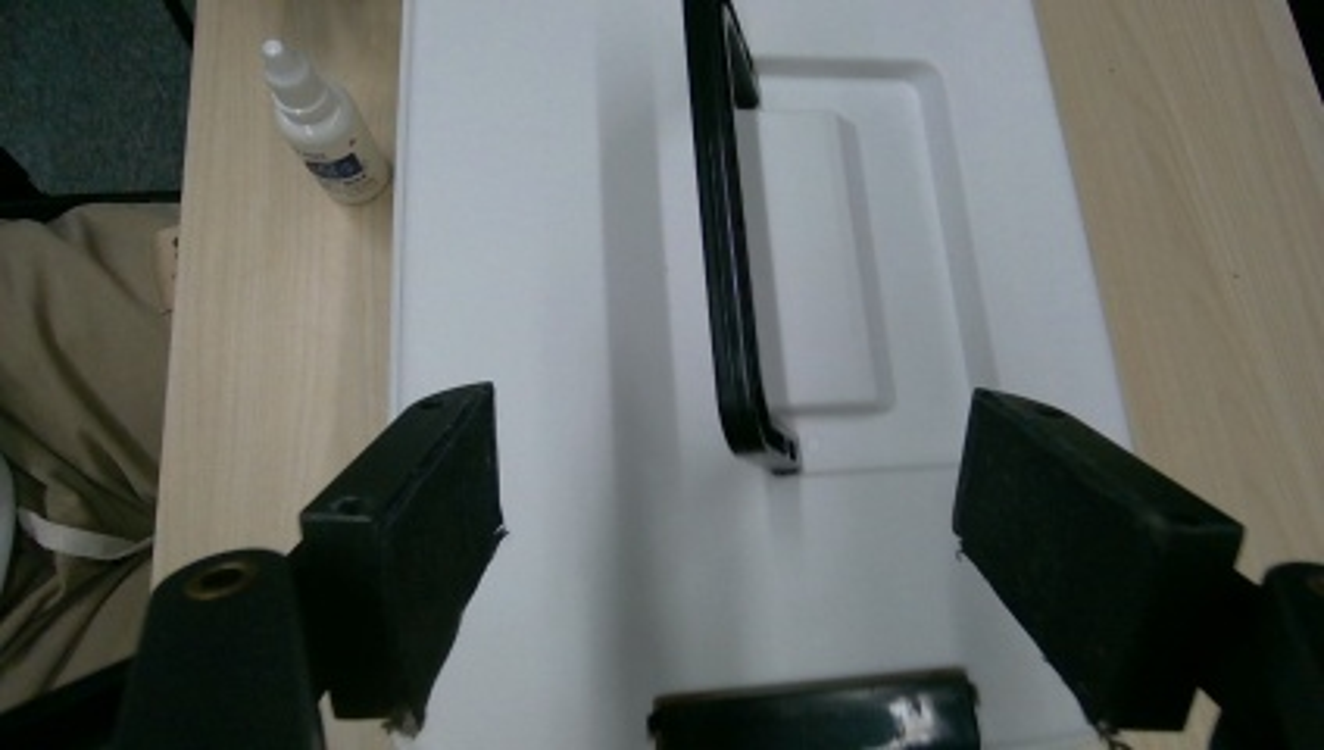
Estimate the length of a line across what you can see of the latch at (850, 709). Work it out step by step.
True span ≈ 7.0 cm
Edges: (654, 709), (975, 709)
Span in the image = 975 − 654 = 321 px
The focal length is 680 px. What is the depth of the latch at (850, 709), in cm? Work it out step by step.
Distance from the camera = focal length × true span ÷ span in the image = 680 × 7.0 ÷ 321 = 14.8 cm
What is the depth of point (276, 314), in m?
0.296
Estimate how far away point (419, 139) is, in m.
0.167
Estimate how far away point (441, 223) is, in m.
0.161
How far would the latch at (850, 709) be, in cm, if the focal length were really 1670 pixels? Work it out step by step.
Distance from the camera = focal length × true span ÷ span in the image = 1670 × 7.0 ÷ 321 = 36.4 cm
